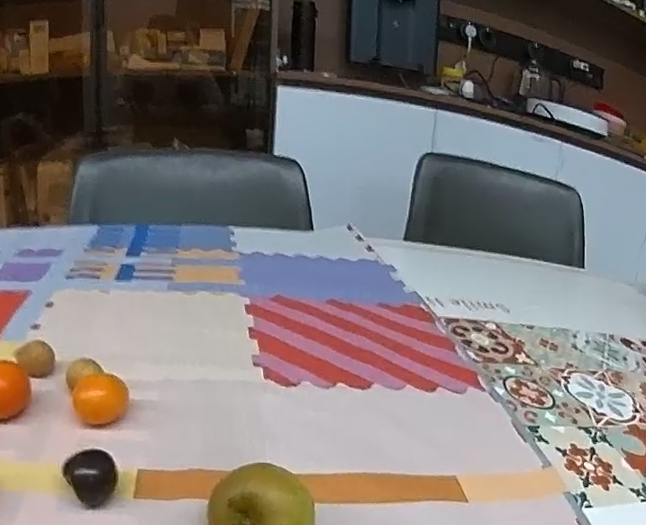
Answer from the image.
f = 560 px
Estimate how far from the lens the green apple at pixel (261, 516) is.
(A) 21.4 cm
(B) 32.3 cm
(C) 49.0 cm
A
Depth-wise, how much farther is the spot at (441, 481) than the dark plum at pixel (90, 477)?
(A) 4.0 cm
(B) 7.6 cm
B
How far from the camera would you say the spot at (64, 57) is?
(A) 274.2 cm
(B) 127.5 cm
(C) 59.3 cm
B
